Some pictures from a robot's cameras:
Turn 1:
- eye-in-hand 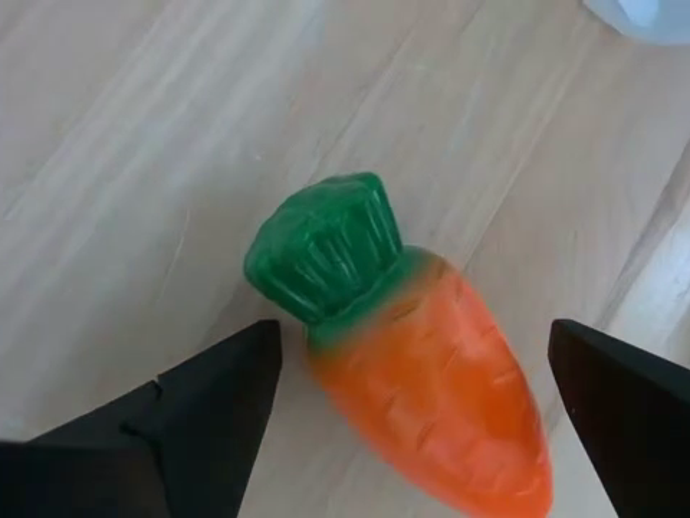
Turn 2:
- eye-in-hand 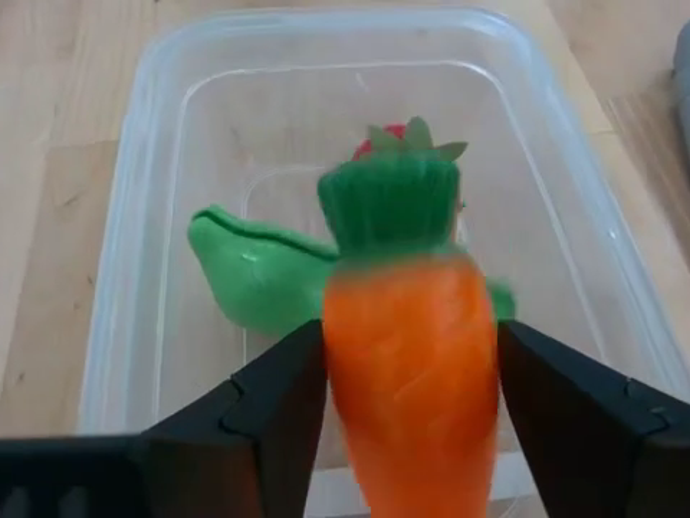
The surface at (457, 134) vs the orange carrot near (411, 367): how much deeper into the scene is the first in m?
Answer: 0.09 m
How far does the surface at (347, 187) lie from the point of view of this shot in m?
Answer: 0.10 m
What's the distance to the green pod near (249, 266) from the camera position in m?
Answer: 0.13 m
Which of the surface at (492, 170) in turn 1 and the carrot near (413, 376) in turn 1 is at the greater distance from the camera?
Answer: the surface at (492, 170) in turn 1
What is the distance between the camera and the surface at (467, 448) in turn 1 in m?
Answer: 0.09 m
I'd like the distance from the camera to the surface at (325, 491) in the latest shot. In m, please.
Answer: 0.13 m
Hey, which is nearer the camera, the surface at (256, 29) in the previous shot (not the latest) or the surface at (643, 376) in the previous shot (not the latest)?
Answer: the surface at (643, 376) in the previous shot (not the latest)
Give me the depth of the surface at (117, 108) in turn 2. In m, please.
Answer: 0.21 m
